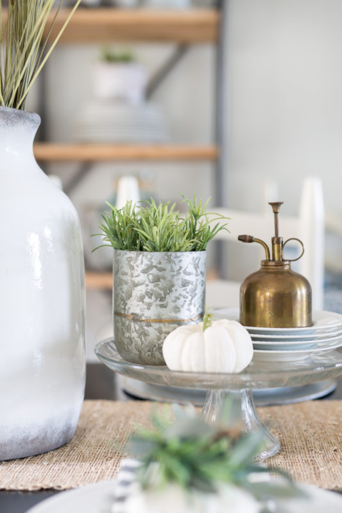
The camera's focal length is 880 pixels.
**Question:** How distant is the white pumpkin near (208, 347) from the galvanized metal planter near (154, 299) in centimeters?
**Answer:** 11.2 centimeters.

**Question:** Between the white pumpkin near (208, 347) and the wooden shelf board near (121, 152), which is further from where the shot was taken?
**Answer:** The wooden shelf board.

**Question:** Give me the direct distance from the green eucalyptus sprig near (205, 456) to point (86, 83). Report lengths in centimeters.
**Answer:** 273.7 centimeters.

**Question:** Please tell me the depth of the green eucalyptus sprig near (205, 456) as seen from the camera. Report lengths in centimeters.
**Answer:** 76.5 centimeters.

